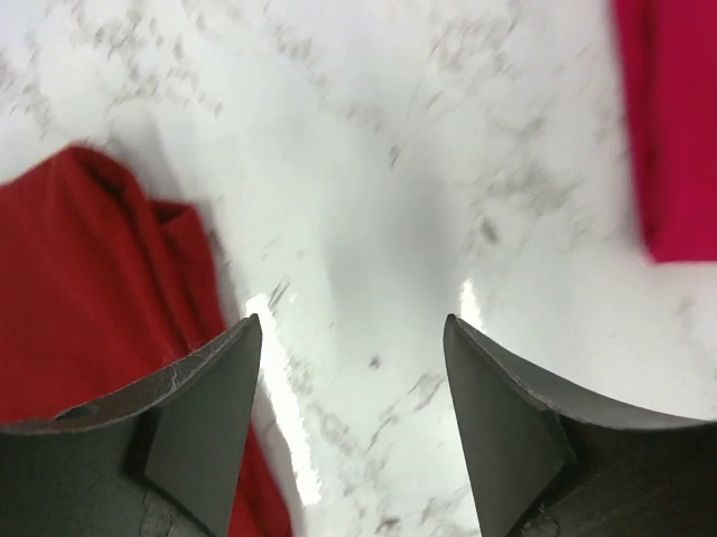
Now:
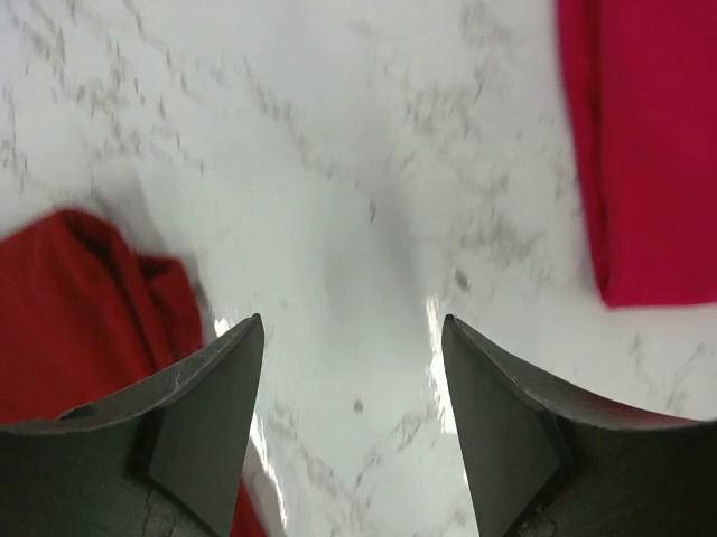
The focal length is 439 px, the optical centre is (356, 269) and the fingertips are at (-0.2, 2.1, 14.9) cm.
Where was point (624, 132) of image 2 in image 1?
[681, 60]
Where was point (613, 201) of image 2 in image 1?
[664, 141]
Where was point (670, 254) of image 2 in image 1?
out of view
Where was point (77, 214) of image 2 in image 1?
[91, 153]
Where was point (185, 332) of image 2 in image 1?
[198, 279]
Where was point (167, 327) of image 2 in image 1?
[180, 271]
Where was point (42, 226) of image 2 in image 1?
[56, 163]
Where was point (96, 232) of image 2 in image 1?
[111, 173]
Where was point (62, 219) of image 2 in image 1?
[75, 157]
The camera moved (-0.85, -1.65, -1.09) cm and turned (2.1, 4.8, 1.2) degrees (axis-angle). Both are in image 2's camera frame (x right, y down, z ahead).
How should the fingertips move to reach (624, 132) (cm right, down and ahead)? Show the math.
Same point in image 1: (681, 60)
Lens distortion: small
With the camera's turn undone = (681, 60) rotated by (-2.1, -4.8, -1.2) degrees = (619, 84)
Disparity in y = 84 - 132 = -48 px
Pixels from centre = 84 - 269 = -185 px
Depth = (focal length × move down - pixels from centre × move ahead) / disparity = (439 × (-1.65) - (-185) × (-1.09)) / (-48) = (-724.35 - 201.65) / (-48) = -926 / (-48) = 19.3 cm
Right of the camera = (x - centre x) × depth / focal length = (624 - 356) × 19.3 / 439 = 11.8 cm
Down from the camera = (y - centre y) × depth / focal length = (132 - 269) × 19.3 / 439 = -6.0 cm
Offset = (right, down, depth) - fingertips = (11.8, -6.0, 19.3) - (-0.2, 2.1, 14.9) = (12.0, -8.1, 4.4) cm
Between the fingers? no
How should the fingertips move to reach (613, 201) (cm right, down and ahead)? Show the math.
Same point in image 1: (664, 141)
Lens distortion: small
With the camera's turn undone = (664, 141) rotated by (-2.1, -4.8, -1.2) degrees = (607, 159)
Disparity in y = 159 - 201 = -42 px
Pixels from centre = 159 - 269 = -110 px
Depth = (focal length × move down - pixels from centre × move ahead) / disparity = (439 × (-1.65) - (-110) × (-1.09)) / (-42) = (-724.35 - 119.9) / (-42) = -844.25 / (-42) = 20.1 cm
Right of the camera = (x - centre x) × depth / focal length = (613 - 356) × 20.1 / 439 = 11.8 cm
Down from the camera = (y - centre y) × depth / focal length = (201 - 269) × 20.1 / 439 = -3.1 cm
Offset = (right, down, depth) - fingertips = (11.8, -3.1, 20.1) - (-0.2, 2.1, 14.9) = (12.0, -5.2, 5.2) cm
Between the fingers? no
